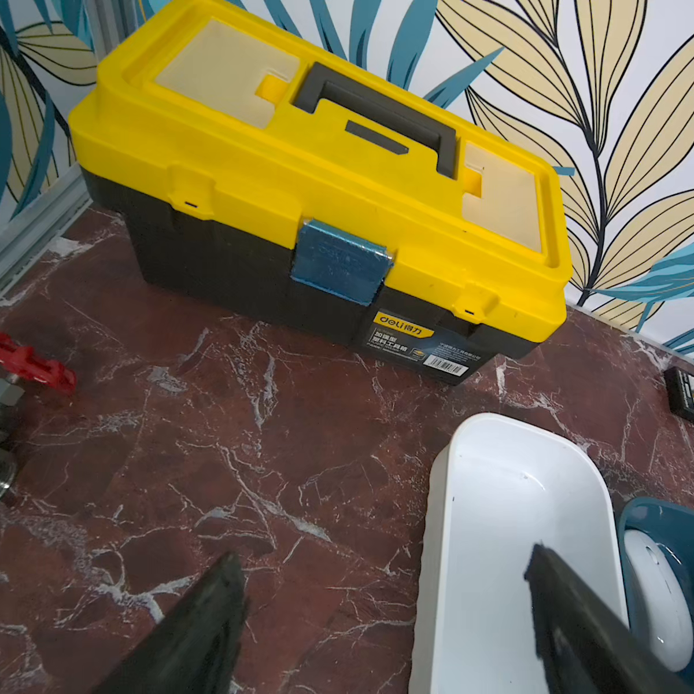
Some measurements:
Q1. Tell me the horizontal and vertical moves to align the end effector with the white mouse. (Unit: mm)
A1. Right by 264 mm; down by 281 mm.

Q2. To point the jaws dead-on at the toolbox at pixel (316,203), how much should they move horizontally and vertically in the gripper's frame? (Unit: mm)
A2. Left by 45 mm; up by 51 mm.

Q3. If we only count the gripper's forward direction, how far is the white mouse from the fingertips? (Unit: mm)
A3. 158 mm.

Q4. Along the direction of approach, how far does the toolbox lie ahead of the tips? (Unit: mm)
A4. 203 mm.

